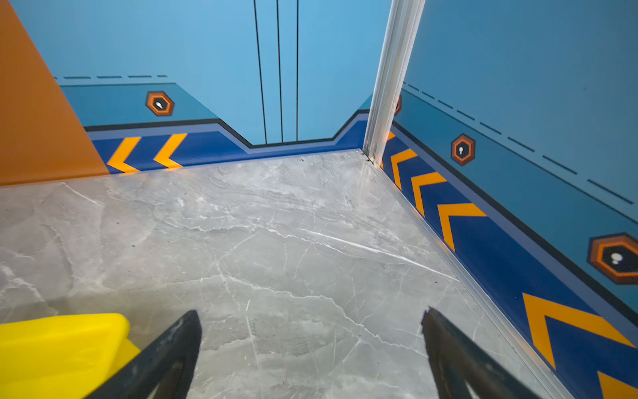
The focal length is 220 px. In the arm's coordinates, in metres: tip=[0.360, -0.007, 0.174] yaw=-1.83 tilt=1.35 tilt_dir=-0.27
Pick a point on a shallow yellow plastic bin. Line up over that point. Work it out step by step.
Shallow yellow plastic bin: pixel (61, 345)
Going straight down, the gripper lands: below the image
Gap right in the image ≈ -0.189 m
Gap up in the image ≈ 0.025 m
Image right, in the arm's axes = (cos(yaw), sin(yaw)) = (cos(-1.83), sin(-1.83)) = (-0.256, -0.967)
Image up, in the arm's axes = (-sin(yaw), cos(yaw)) = (0.967, -0.256)
Move = gap right × image right + gap up × image up = -0.189 × (-0.256, -0.967) + 0.025 × (0.967, -0.256) = (0.073, 0.176) m
New position = tip + move = (0.360, -0.007) + (0.073, 0.176) = (0.433, 0.169) m
Distance to move = √(0.073² + 0.176²) = 0.191 m
Lined up before the move (within 0.02 m)? 0.191 ≥ 0.02, so no
